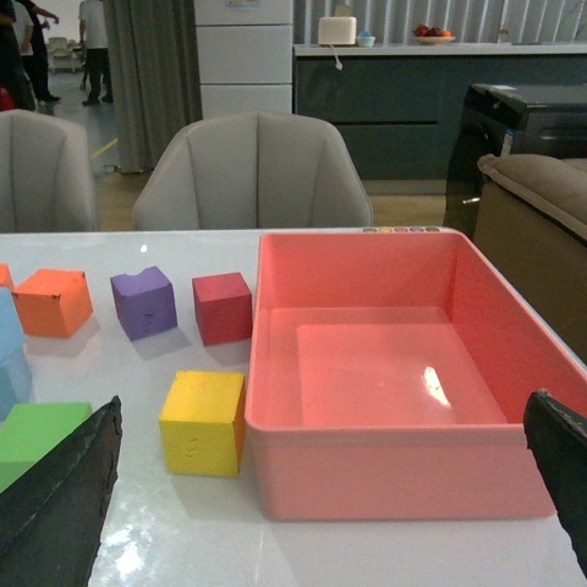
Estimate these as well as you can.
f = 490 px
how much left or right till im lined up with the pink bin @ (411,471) Right 0.092m
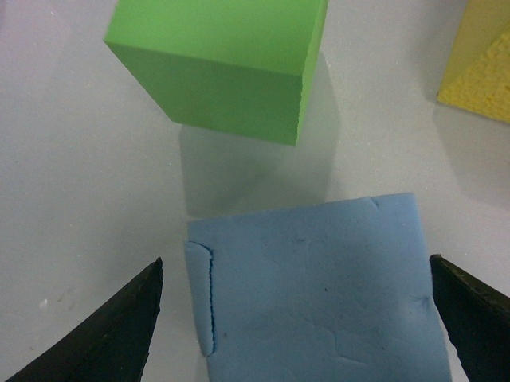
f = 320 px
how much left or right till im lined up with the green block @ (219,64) Left 0.019m
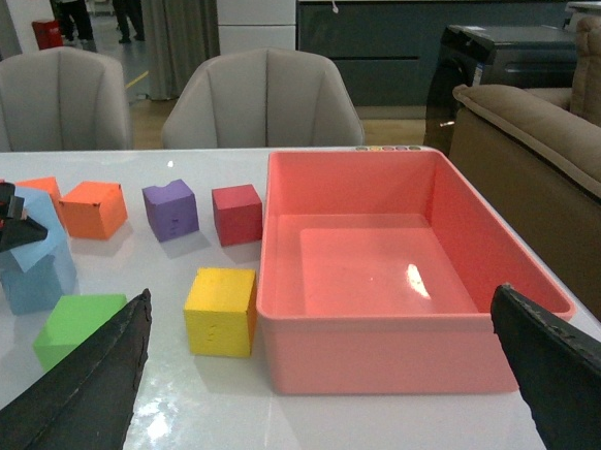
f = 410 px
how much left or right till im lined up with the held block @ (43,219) Left 0.241m
